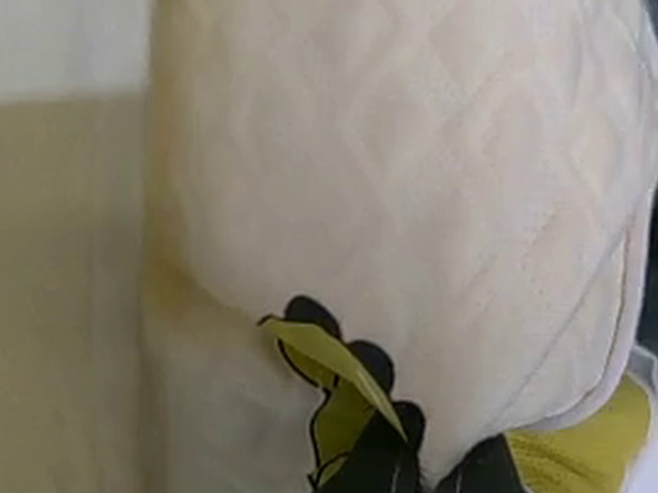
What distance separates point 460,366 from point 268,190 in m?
0.046

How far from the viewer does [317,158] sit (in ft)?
0.504

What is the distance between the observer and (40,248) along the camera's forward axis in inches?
11.78

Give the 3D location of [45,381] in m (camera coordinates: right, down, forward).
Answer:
(-0.086, 0.042, 0.310)

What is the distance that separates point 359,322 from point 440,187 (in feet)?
0.077

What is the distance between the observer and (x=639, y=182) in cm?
15.2

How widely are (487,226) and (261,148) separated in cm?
4.0

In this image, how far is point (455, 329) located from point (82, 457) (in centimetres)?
21.5

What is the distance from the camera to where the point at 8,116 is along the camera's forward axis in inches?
11.37

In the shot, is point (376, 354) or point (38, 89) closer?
point (376, 354)

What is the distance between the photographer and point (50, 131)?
292mm

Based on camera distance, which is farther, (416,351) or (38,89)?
(38,89)

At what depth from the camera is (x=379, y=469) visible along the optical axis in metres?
0.109

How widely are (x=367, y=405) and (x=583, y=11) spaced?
0.073 metres

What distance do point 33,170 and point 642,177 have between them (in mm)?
195

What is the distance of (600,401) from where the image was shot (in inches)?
5.75

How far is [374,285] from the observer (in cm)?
14.4

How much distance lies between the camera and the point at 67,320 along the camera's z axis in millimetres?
305

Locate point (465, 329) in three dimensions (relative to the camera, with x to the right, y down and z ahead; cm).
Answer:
(1.9, 1.2, 13.4)

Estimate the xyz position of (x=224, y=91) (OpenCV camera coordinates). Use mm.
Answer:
(-17, -25, 165)

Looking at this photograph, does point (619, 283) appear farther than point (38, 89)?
No
